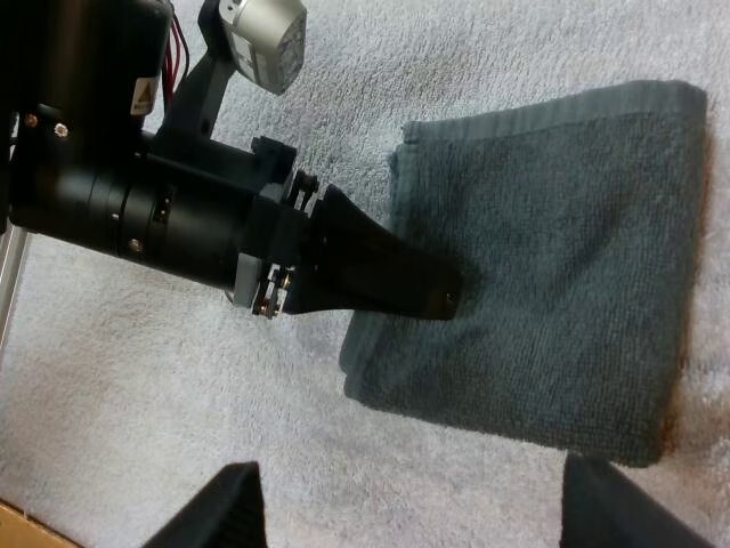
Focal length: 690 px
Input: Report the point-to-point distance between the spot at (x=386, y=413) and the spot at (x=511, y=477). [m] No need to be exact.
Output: The segment joining the spot at (x=386, y=413) and the spot at (x=511, y=477) has a length of 0.07 metres.
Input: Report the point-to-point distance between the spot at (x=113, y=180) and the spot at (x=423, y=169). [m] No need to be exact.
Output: The segment joining the spot at (x=113, y=180) and the spot at (x=423, y=169) has a length of 0.16 metres.
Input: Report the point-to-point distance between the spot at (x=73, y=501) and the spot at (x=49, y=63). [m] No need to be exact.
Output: The segment joining the spot at (x=73, y=501) and the spot at (x=49, y=63) has a length of 0.35 metres.
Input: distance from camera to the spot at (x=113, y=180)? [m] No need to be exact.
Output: The range from the camera to the spot at (x=113, y=180) is 0.26 metres.
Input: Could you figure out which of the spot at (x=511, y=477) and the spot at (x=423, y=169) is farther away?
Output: When the spot at (x=511, y=477) and the spot at (x=423, y=169) are compared by camera distance, the farther is the spot at (x=423, y=169).
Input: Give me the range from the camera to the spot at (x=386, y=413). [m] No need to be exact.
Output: Along the camera's viewing axis, the spot at (x=386, y=413) is 0.35 metres out.
